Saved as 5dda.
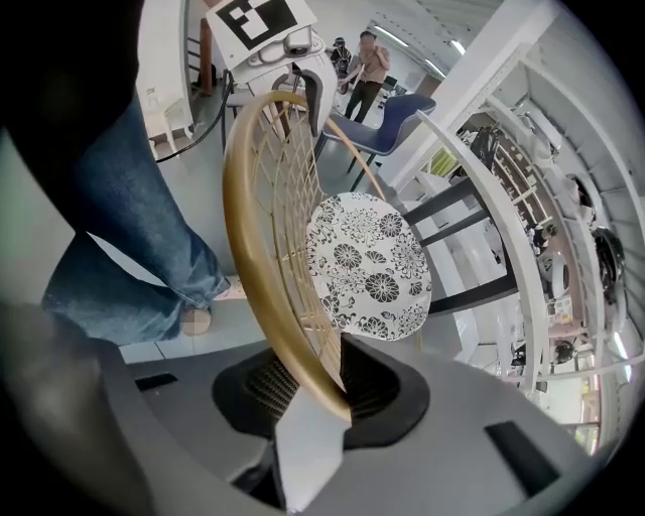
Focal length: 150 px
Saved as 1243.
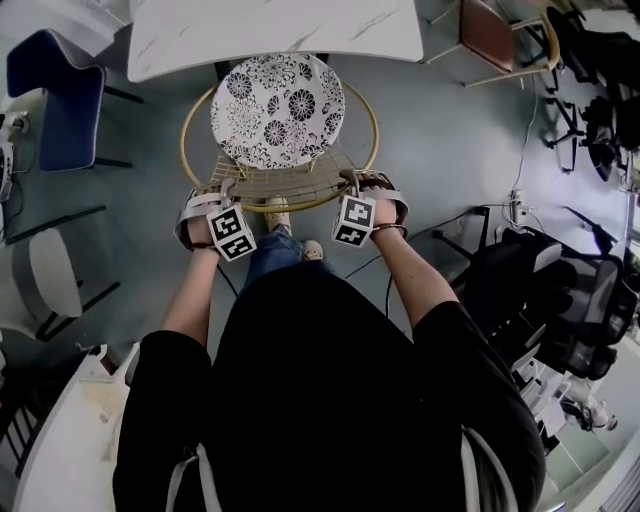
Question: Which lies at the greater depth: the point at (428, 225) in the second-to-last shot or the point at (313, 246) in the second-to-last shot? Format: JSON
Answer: {"result": "point at (428, 225) in the second-to-last shot"}

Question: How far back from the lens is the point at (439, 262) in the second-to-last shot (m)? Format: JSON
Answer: {"result_m": 1.110}

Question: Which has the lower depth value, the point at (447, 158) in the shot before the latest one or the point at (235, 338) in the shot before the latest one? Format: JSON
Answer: {"result": "point at (235, 338) in the shot before the latest one"}

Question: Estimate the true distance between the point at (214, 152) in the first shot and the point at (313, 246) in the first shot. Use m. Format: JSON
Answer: {"result_m": 1.249}

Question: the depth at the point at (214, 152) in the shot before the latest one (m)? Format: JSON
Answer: {"result_m": 0.855}

